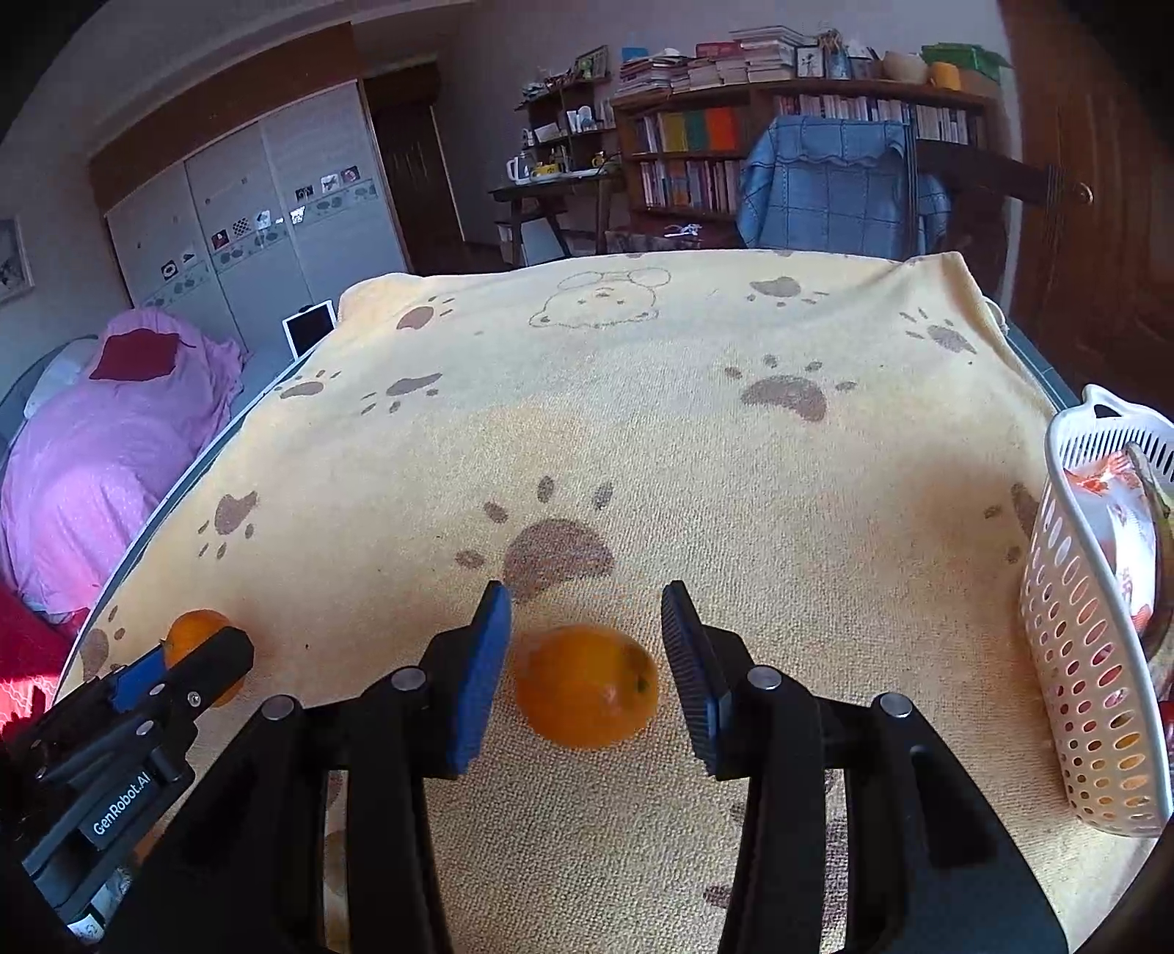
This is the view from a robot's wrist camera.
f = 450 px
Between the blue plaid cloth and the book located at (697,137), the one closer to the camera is the blue plaid cloth.
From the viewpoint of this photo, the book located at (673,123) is 143.3cm away.
